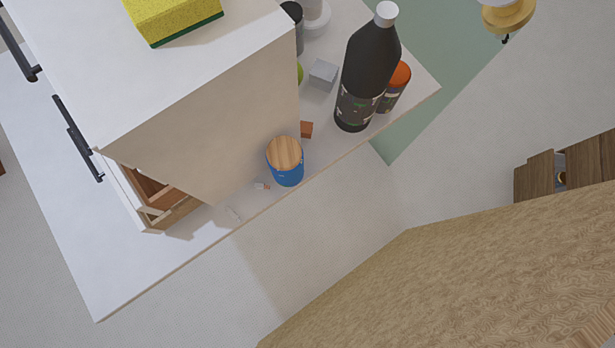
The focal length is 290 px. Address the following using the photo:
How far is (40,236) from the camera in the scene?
153.3cm

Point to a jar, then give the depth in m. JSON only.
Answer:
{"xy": [286, 160], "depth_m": 0.512}

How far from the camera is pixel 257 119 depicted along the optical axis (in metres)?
0.437

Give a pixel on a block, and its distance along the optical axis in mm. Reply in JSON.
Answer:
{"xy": [323, 75], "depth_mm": 662}

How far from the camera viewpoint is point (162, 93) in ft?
0.980

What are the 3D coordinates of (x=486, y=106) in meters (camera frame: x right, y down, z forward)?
(1.068, -0.399, 1.738)

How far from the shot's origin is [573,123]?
1712 millimetres

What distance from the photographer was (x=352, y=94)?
0.529 metres

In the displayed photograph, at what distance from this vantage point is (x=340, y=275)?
1.487 m

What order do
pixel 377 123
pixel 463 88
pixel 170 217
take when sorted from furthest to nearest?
pixel 463 88
pixel 377 123
pixel 170 217

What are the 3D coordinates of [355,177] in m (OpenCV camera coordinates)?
(0.268, 0.022, 1.621)

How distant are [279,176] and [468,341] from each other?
379mm

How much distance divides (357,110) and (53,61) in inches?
17.77

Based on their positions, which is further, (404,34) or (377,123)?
(404,34)

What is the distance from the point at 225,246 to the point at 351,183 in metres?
0.750

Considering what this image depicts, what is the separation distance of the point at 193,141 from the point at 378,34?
29.3cm

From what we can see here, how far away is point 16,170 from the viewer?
1626mm

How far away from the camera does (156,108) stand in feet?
0.964

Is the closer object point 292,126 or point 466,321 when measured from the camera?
point 466,321

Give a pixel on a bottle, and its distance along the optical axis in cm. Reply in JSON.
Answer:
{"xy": [368, 69], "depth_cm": 45.0}
